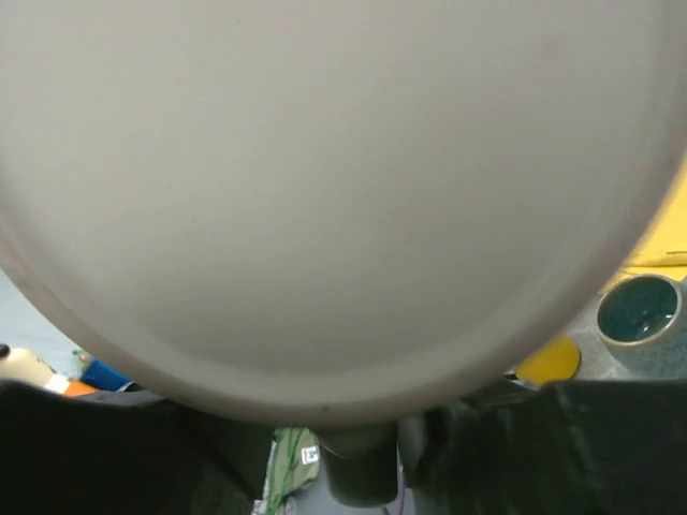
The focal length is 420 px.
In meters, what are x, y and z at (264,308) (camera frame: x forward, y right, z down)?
(0.059, -0.012, 0.007)

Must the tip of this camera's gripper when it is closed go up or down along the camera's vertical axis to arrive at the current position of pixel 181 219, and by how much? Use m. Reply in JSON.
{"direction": "up", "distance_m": 0.023}

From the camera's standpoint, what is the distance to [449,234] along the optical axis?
56 millimetres

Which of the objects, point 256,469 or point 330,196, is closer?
point 330,196

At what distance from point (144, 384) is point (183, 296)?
1.4 cm

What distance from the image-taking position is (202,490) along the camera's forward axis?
0.069 metres

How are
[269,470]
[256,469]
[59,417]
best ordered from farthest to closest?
1. [269,470]
2. [256,469]
3. [59,417]

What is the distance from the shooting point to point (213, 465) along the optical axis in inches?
2.80

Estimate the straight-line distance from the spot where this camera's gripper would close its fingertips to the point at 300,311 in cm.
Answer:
9.2

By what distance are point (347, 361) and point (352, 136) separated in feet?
0.100

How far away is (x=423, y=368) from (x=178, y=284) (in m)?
0.036

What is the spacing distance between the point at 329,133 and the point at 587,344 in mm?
630

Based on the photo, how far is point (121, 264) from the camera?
60 millimetres

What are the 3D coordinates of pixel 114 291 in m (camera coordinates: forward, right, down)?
(0.060, -0.034, 0.005)

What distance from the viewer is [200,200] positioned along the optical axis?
0.058 metres

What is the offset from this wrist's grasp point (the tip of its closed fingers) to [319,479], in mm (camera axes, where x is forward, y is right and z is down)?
(756, -65, 466)

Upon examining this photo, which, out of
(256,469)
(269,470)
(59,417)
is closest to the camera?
(59,417)

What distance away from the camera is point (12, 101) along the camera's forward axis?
0.059m

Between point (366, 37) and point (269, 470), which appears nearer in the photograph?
point (366, 37)

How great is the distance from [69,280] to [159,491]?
0.106ft

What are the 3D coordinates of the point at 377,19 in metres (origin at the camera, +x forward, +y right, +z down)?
(0.055, 0.003, -0.031)

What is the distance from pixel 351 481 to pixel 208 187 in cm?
7.2

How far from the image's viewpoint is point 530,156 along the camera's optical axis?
5.5 cm

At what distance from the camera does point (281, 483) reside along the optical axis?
38.04 inches

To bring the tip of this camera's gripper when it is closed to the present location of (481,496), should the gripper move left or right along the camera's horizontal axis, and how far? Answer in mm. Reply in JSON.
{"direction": "right", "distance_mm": 23}

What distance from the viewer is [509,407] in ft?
0.134

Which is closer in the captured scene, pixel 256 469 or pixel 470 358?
pixel 470 358
